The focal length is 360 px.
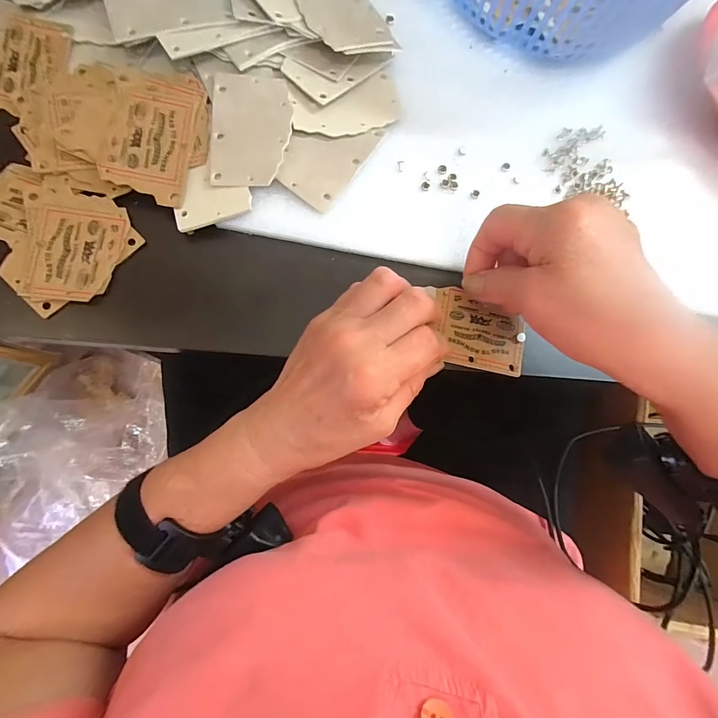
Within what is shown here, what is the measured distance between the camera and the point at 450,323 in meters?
0.26

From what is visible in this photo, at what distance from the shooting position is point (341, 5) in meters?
0.27

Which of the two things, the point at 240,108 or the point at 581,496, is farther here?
the point at 581,496

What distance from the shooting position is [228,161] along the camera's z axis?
0.830ft

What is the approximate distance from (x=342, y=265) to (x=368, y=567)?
19.6 centimetres

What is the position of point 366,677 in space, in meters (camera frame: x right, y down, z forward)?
(0.003, 0.137, 0.156)

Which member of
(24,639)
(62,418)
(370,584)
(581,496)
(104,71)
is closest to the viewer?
(370,584)

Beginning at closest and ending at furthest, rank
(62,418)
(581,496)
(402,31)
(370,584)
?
(370,584)
(402,31)
(581,496)
(62,418)

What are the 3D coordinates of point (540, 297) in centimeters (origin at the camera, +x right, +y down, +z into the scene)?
(9.1, -3.1, 18.3)

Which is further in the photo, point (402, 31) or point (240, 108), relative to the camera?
point (402, 31)

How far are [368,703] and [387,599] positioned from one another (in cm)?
4.1

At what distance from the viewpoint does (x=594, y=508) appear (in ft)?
1.43

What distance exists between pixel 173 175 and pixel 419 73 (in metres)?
0.21

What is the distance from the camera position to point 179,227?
24.8cm

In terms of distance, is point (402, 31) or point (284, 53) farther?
point (402, 31)

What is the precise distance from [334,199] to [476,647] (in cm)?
27.6

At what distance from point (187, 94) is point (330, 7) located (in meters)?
0.12

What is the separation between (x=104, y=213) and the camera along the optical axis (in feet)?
0.81

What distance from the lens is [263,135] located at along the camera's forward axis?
0.25 metres

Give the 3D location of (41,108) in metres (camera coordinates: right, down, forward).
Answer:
(-0.215, -0.169, 0.246)

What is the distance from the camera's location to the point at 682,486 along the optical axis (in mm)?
221

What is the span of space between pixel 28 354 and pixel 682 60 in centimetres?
106.5

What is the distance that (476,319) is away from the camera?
0.869 feet
